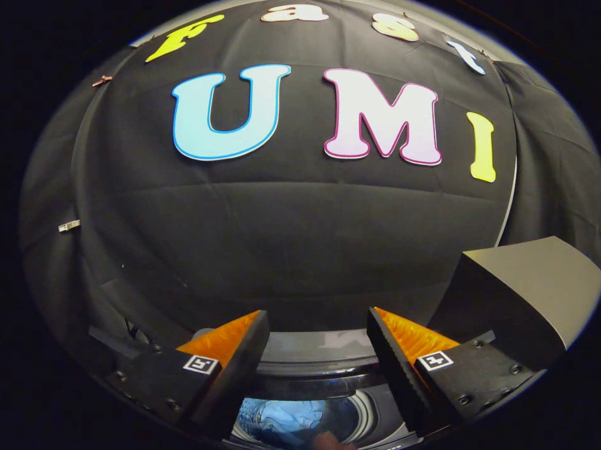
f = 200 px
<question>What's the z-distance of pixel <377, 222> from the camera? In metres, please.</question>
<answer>0.518 metres</answer>
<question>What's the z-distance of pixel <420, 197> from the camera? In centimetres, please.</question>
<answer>50.9 centimetres</answer>
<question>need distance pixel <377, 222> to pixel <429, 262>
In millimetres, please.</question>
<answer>277 millimetres</answer>
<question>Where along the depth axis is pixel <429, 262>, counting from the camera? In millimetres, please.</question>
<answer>577 millimetres</answer>
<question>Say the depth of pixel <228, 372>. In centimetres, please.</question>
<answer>6.6 centimetres</answer>
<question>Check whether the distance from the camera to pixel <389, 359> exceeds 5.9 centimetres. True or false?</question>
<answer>true</answer>
